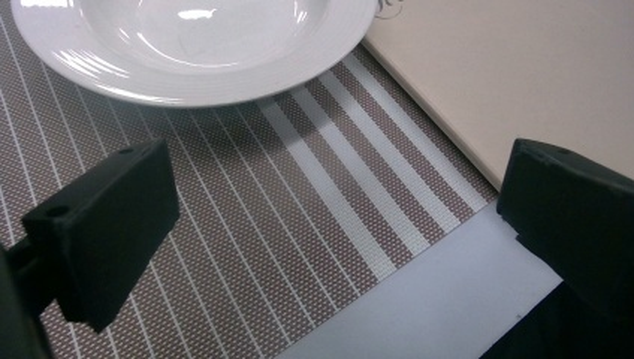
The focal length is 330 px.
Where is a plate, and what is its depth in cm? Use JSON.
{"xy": [193, 45], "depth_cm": 20.7}
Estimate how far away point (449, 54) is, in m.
0.229
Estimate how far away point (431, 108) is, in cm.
20.1
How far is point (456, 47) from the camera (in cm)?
23.3
